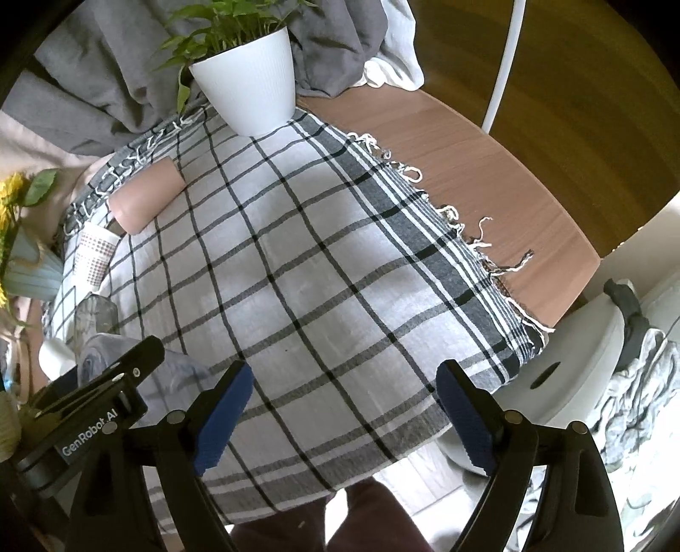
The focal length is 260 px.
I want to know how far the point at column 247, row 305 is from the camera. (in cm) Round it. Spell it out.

twenty-four centimetres

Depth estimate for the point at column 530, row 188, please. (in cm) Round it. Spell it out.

twenty-six centimetres

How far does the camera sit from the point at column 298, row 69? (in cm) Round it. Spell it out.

thirty-three centimetres

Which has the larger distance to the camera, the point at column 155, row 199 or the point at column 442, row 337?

the point at column 155, row 199

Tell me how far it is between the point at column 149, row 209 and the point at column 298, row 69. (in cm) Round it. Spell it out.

thirty-four centimetres

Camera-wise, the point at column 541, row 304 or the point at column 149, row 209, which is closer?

the point at column 541, row 304

